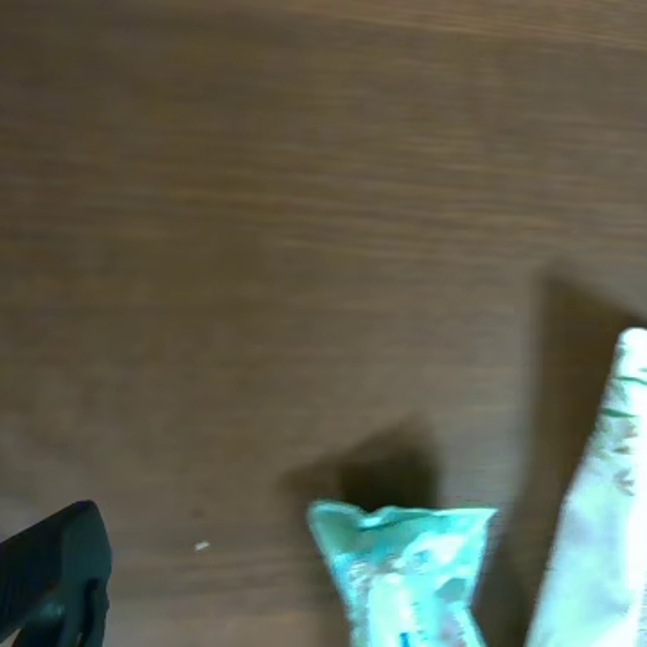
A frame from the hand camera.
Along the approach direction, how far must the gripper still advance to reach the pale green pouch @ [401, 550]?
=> about 11.4 centimeters
